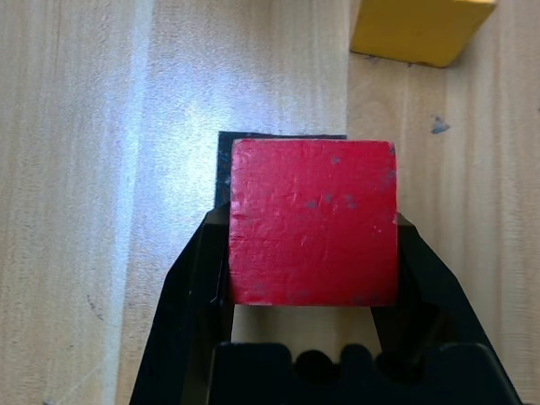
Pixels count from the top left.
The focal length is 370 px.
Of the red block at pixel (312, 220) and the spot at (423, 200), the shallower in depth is the red block at pixel (312, 220).
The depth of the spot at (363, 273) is 88 millimetres.
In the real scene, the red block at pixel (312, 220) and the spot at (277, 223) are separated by 9 millimetres, point to point.
